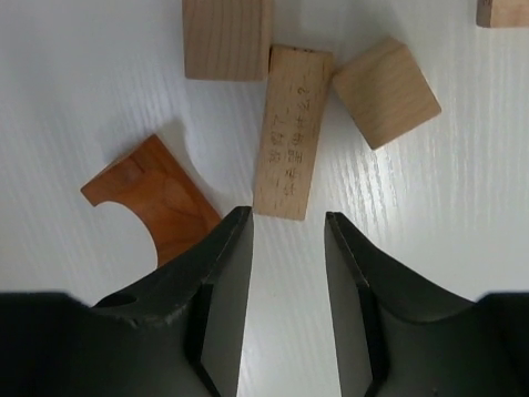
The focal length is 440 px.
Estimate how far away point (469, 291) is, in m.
0.223
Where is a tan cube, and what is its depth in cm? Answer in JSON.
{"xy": [226, 36], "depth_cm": 15.6}
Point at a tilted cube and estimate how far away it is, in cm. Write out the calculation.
Position in the image: (386, 93)
Endpoints: (348, 112), (420, 71)
Apparent size = sqrt((420 - 348)**2 + (112 - 71)**2) = 83 px
True size ~ 3.0 cm
Distance from the camera = focal length * true size / apparent size = 440 * 3.0 / 83 = 15.9 cm
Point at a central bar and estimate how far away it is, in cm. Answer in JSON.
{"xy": [293, 132], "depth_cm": 18.4}
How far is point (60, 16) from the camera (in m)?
0.184
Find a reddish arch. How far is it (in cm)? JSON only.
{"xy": [154, 197], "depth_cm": 20.1}
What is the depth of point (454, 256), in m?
0.216
